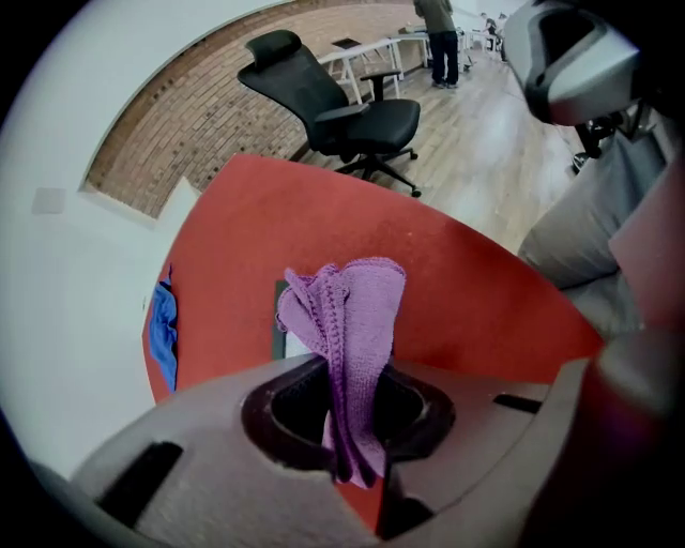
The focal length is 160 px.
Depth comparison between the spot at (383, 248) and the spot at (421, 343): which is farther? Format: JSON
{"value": "spot at (383, 248)"}
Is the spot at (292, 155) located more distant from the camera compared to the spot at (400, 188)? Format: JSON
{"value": true}
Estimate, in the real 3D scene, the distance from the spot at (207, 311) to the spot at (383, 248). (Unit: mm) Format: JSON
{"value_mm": 290}
